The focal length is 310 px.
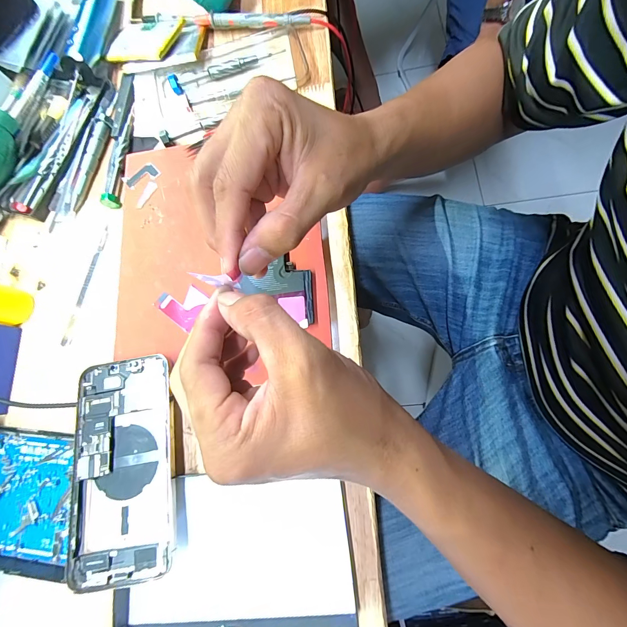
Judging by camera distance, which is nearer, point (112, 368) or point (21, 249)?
point (112, 368)

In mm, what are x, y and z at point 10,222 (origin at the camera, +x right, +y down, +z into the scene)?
(-325, -97, 336)

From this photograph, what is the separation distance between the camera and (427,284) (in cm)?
42.5

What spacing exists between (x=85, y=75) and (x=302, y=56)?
0.238 metres

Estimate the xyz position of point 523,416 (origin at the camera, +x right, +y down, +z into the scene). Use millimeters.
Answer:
(237, 117, 358)

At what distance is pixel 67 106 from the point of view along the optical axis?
346 millimetres

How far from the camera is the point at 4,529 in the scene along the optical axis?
0.257 meters

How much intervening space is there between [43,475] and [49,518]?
0.111 feet

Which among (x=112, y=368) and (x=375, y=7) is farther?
(x=375, y=7)

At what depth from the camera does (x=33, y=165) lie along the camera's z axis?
0.330 m

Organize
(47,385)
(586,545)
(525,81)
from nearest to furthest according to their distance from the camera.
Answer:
(586,545), (525,81), (47,385)

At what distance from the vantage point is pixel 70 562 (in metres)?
0.226

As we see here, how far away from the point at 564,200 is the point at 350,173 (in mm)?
1190

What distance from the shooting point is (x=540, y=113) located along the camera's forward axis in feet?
0.897

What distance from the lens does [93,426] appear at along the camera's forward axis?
25.1cm

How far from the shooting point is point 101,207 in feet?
1.066

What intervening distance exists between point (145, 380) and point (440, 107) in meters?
0.318

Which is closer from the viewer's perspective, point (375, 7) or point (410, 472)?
point (410, 472)

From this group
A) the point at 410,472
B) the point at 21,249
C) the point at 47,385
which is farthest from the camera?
the point at 21,249

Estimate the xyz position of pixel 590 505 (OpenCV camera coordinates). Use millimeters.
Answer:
(294, 204, 336)

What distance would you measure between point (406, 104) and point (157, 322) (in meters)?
0.264

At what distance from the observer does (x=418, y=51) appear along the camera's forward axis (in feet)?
3.823

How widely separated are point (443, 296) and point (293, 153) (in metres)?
0.332
